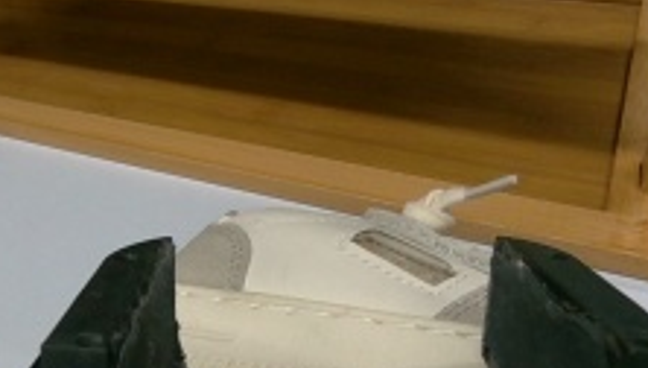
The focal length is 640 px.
distance from point (240,328) to point (474,118) (centimeters): 18.9
depth of point (541,267) (centimeters): 8.7
point (240,328) depth from viewpoint (centimeters): 13.0
point (126,27)-point (474,118) closer to camera: point (474,118)
distance point (293,112) to point (541,267) (centimeters): 22.5
deeper of point (401,235) and point (521,59): point (521,59)
point (293,112) depth (from camera) (centimeters): 30.4
